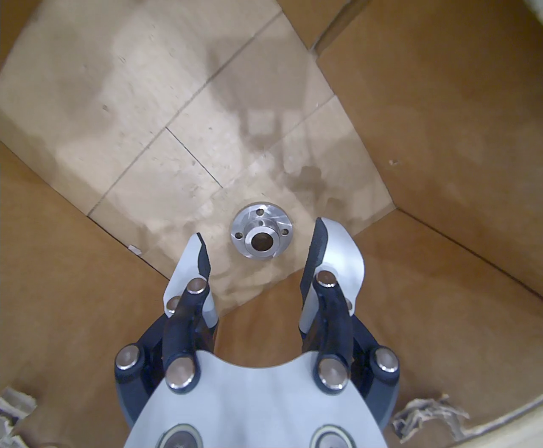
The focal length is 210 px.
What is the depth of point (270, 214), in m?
0.189
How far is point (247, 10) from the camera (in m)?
0.129
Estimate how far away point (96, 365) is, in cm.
12.8
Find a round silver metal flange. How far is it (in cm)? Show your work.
Location: (259, 237)
Opposite edges: (230, 231), (292, 231)
Apparent span = 292 - 230 = 62 px
Physical span ≈ 5.8 cm
Depth = focal length · physical span / apparent span = 210 · 5.8 / 62 = 19.6 cm
